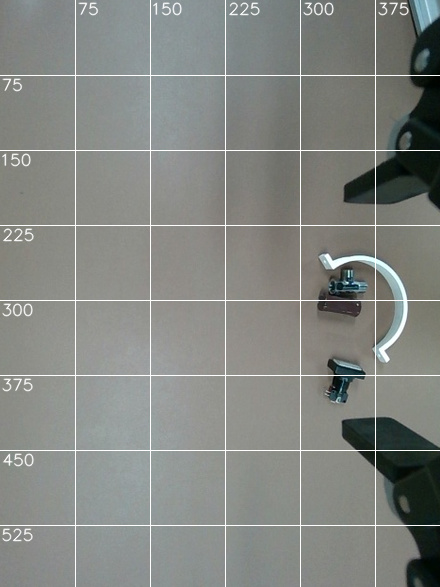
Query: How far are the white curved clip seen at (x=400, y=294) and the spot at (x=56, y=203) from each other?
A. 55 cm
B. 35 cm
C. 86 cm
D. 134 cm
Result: A
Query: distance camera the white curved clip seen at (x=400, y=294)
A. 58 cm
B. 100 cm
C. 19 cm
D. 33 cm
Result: A
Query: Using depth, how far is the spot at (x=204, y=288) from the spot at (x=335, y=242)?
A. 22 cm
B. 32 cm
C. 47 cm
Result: A
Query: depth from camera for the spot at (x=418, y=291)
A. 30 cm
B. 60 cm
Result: B
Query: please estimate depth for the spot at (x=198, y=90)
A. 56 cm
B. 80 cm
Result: A
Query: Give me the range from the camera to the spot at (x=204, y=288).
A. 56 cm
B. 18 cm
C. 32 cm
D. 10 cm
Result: A
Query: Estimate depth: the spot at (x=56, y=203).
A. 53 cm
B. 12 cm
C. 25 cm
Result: A
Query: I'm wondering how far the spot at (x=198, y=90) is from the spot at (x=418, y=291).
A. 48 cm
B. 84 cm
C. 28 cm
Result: A
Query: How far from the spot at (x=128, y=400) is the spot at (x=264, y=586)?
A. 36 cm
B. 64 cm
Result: A
